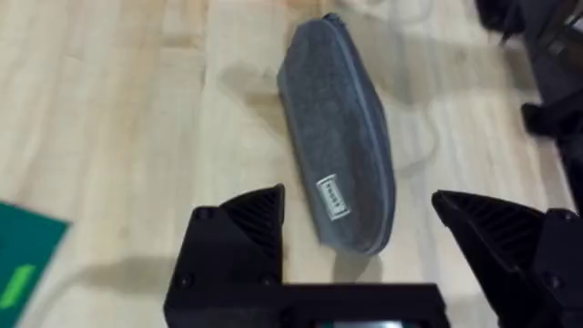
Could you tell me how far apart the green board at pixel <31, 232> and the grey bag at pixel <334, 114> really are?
27.1 cm
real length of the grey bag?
21.4 cm
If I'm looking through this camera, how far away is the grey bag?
29.2 cm
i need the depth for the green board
27.2 cm
